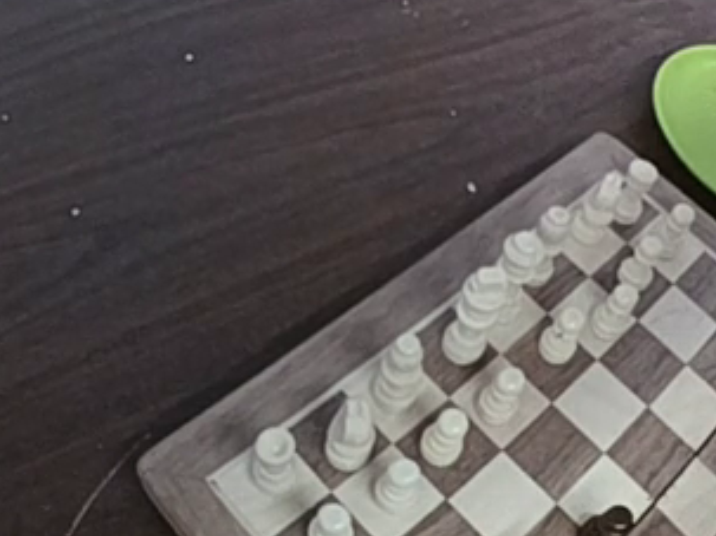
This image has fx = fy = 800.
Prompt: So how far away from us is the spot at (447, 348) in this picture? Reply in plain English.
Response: From where the picture was taken, the spot at (447, 348) is about 31.7 centimeters away.

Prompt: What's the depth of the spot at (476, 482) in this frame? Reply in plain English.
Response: Relative to the camera, the spot at (476, 482) sits at a depth of 29.3 centimeters.

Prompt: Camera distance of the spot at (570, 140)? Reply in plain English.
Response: Seen from the camera, the spot at (570, 140) lies at a depth of 43.3 centimeters.

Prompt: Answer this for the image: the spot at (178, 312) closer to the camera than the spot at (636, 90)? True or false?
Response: True

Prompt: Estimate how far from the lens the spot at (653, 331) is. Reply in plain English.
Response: In camera coordinates, the spot at (653, 331) has a depth of 33.7 centimeters.

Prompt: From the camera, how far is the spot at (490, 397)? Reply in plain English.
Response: Measured from the camera, the spot at (490, 397) is 30.0 centimeters away.

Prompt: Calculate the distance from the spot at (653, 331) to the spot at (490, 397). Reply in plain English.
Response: A string stretched from the spot at (653, 331) to the spot at (490, 397) would measure 9.1 centimeters.

